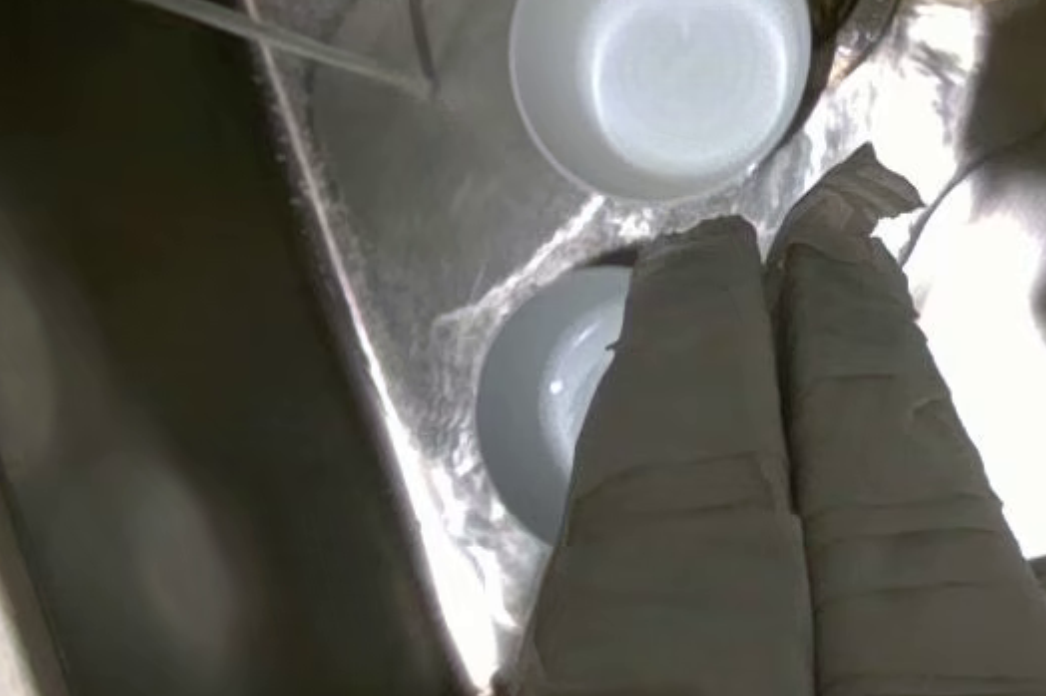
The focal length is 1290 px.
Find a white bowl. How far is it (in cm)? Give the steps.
Position in the image: (659, 44)
Edge pixels: (506, 46), (811, 46)
Apparent size = 811 − 506 = 305 px
Real size ≈ 12.2 cm
Depth = focal length × real size / apparent size = 1290 × 12.2 / 305 = 51.6 cm
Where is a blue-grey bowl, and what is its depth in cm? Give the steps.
Position in the image: (545, 387)
Edge pixels: (501, 501), (576, 267)
Apparent size = √((576 − 501)² + (501 − 267)²) = 246 px
Real size ≈ 10.5 cm
Depth = focal length × real size / apparent size = 1290 × 10.5 / 246 = 55.1 cm
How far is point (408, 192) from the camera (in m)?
0.581
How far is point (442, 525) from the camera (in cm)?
58.6
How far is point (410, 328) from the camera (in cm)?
58.9
